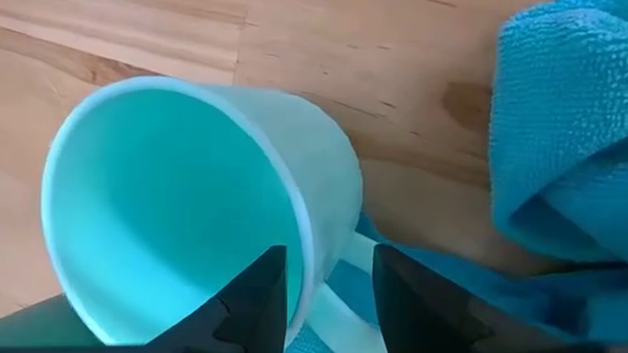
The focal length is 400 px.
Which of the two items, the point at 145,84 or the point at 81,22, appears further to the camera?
the point at 81,22

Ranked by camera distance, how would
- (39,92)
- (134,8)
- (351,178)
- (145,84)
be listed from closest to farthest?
(145,84) → (351,178) → (134,8) → (39,92)

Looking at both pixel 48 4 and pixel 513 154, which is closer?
pixel 513 154

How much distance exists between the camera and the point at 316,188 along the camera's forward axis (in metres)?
0.107

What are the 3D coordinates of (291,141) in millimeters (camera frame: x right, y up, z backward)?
(-6, 9, -108)

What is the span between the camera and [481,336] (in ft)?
0.200

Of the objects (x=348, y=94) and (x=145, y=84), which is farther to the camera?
(x=348, y=94)

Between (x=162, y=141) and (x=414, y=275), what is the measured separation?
0.102 m

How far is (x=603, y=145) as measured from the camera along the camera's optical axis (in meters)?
0.121

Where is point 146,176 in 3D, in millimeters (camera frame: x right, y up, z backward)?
(-63, 0, -148)

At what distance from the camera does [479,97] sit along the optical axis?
0.163 meters

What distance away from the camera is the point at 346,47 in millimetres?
174

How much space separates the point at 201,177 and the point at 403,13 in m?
0.106

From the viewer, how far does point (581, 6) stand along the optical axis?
0.134 m

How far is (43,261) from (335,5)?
0.791ft

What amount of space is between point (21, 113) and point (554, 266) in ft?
0.962

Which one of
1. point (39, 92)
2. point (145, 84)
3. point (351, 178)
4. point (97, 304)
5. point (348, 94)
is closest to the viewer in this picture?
point (145, 84)

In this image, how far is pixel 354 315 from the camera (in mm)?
147

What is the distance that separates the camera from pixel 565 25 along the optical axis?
0.403 ft

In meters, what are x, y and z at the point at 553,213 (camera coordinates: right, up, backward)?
(0.085, -0.013, -0.145)

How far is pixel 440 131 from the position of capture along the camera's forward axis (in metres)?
0.169

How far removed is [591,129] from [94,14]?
0.226m

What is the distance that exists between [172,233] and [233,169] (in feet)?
0.123
